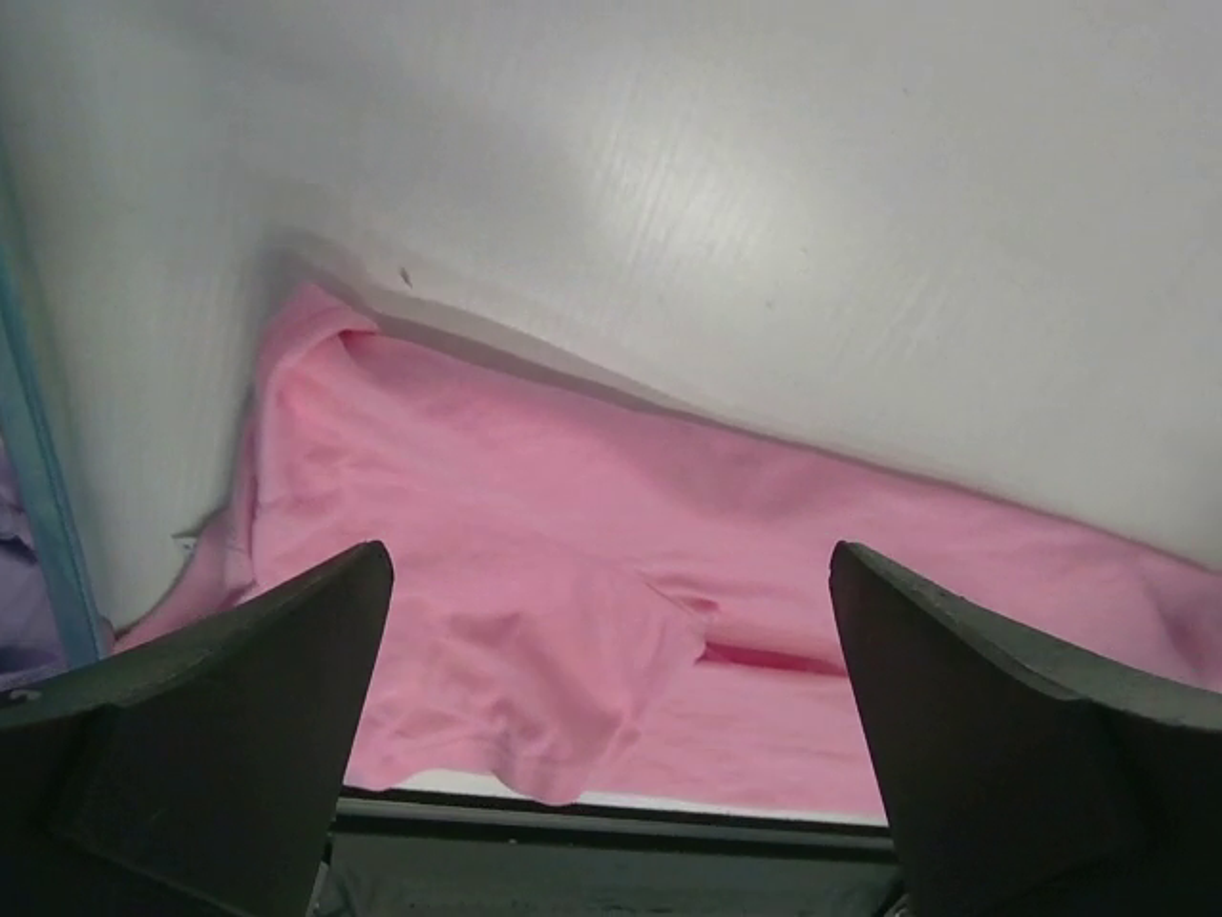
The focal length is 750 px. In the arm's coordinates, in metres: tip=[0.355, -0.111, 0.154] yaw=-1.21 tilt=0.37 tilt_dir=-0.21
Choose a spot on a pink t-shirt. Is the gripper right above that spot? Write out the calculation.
Pink t-shirt: pixel (608, 621)
Where the gripper would land: (509, 315)
Gap right in the image ≈ 0.036 m
Gap up in the image ≈ -0.150 m
Image right, in the arm's axes = (cos(yaw), sin(yaw)) = (cos(-1.21), sin(-1.21)) = (0.353, -0.936)
Image up, in the arm's axes = (-sin(yaw), cos(yaw)) = (0.936, 0.353)
Move = gap right · image right + gap up · image up = 0.036 · (0.353, -0.936) + (-0.150) · (0.936, 0.353) = (-0.128, -0.087) m
New position = tip + move = (0.355, -0.111) + (-0.128, -0.087) = (0.227, -0.198) m
Length of the move = √((-0.128)² + (-0.087)²) = 0.155 m
Lined up (within 0.02 m)? 0.155 ≥ 0.02, so no
